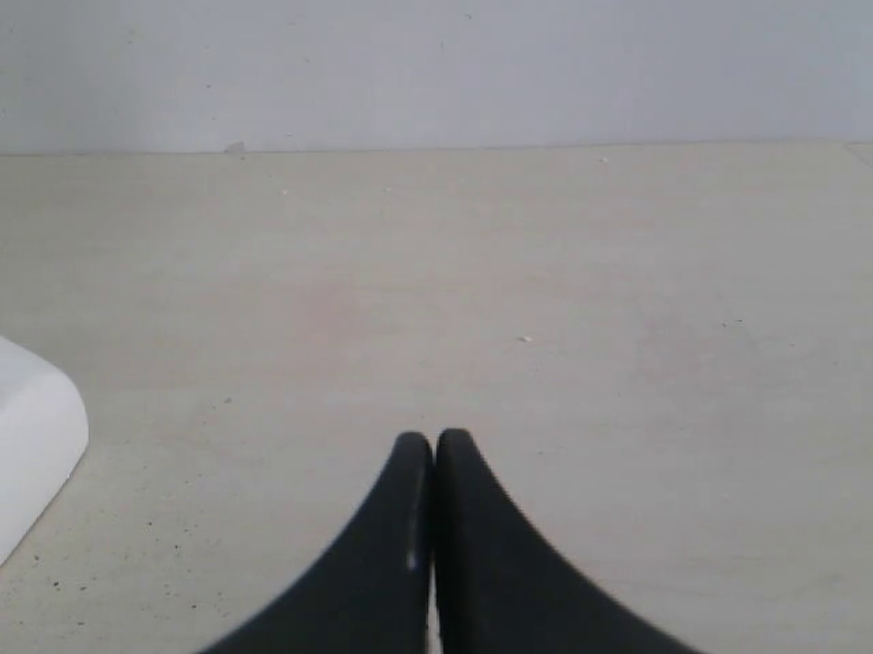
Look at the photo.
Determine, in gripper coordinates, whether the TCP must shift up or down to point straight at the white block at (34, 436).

down

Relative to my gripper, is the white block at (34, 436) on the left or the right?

left

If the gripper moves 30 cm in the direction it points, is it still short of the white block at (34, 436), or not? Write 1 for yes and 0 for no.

0

